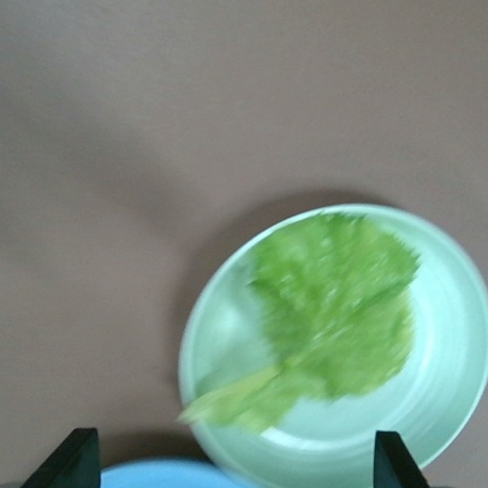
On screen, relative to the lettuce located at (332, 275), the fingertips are lower.
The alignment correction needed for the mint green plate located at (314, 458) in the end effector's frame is 43 mm right and 74 mm down.
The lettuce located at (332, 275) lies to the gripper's right.
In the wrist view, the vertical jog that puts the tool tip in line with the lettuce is 55 mm up.
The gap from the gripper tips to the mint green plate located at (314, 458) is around 173 mm.
